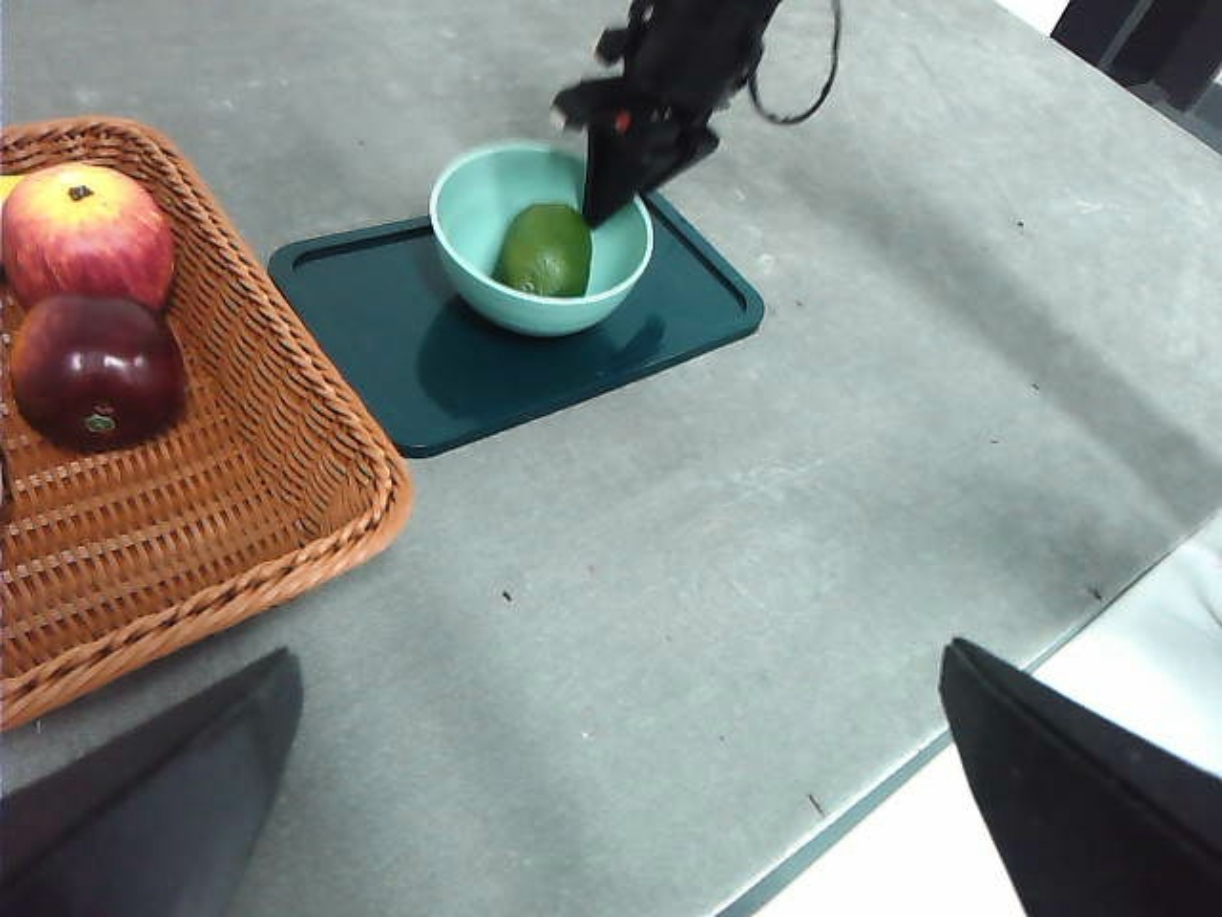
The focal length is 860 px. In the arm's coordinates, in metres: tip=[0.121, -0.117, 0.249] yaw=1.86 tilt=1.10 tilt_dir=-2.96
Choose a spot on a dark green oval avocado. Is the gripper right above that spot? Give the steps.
Dark green oval avocado: pixel (548, 251)
Going straight down, the gripper lands: below the picture
Offset right in the picture ≈ -0.008 m
Offset up in the picture ≈ 0.337 m
Picture right, in the arm's axes = (cos(yaw), sin(yaw)) = (cos(1.86), sin(1.86)) = (-0.285, 0.958)
Picture up, in the arm's axes = (-sin(yaw), cos(yaw)) = (-0.958, -0.285)
Move = offset right · picture right + offset up · picture up = -0.008 · (-0.285, 0.958) + 0.337 · (-0.958, -0.285) = (-0.321, -0.104) m
Goal = tip + move = (0.121, -0.117) + (-0.321, -0.104) = (-0.200, -0.221) m
Length of the move = √((-0.321)² + (-0.104)²) = 0.337 m
Lined up (within 0.02 m)? 0.337 ≥ 0.02, so no
